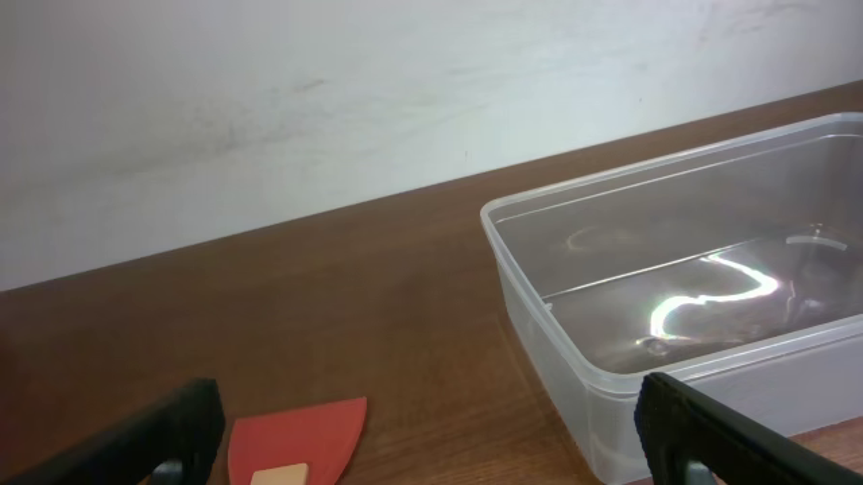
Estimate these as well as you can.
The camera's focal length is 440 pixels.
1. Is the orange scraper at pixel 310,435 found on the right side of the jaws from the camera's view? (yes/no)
No
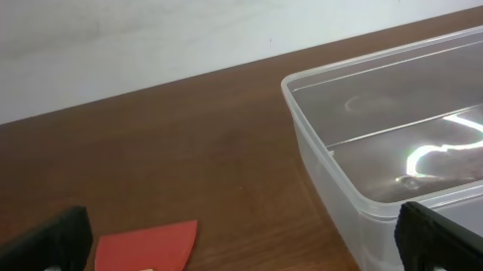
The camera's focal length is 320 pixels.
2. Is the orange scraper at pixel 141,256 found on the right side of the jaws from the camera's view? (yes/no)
No
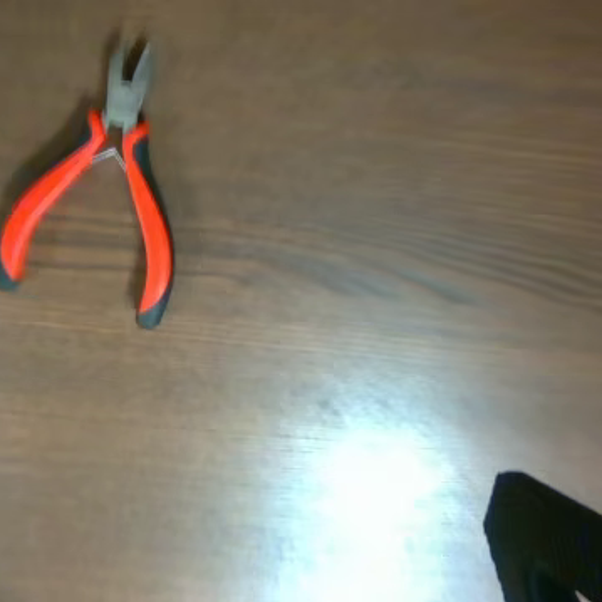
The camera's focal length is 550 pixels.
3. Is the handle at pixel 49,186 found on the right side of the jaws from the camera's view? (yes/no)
No
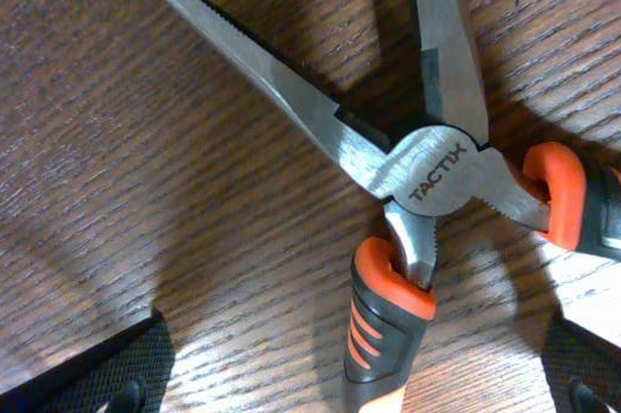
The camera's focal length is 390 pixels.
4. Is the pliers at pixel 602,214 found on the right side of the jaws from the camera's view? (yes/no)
Yes
